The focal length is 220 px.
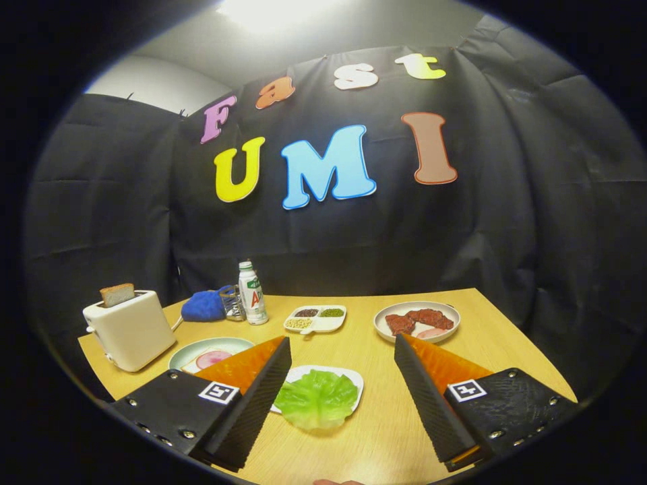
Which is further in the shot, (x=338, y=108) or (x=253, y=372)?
(x=338, y=108)

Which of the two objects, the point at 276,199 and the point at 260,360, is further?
the point at 276,199

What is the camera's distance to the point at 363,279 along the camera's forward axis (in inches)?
28.86

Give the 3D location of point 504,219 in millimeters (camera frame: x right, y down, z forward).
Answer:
(582, -94, 537)

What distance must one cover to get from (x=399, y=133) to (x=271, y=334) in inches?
31.72

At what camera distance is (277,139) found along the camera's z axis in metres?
0.81

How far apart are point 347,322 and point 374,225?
0.35 metres

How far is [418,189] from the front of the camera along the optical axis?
0.63m

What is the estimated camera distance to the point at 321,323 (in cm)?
53.7

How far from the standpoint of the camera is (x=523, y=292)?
1.647 feet

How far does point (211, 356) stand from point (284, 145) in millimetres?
842

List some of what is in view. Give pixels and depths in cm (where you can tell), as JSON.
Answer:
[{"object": "table", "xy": [501, 344], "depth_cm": 27.5}, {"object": "small glass", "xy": [232, 302]}, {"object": "white tray", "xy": [352, 375], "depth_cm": 30.0}, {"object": "pale green plate", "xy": [195, 350], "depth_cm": 38.0}]

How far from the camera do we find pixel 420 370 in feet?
0.28

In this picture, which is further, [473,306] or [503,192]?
[503,192]

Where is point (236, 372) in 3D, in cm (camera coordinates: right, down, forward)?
(-4.8, 7.6, 8.9)

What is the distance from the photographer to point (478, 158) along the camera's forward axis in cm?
54.9

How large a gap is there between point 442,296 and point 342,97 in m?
0.91

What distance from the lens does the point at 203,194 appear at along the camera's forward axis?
3.220 feet
